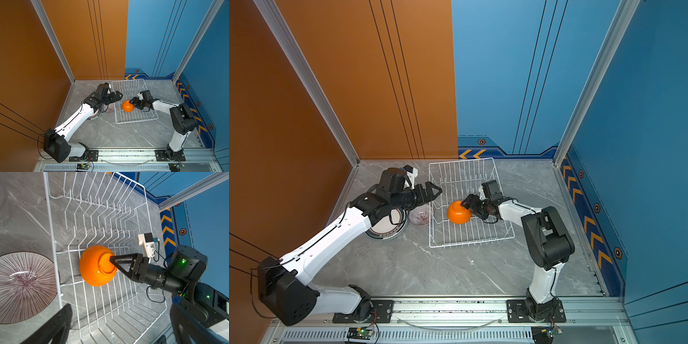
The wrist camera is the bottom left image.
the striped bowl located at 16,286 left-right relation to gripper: left
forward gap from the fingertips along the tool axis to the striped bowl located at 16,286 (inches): 4.1
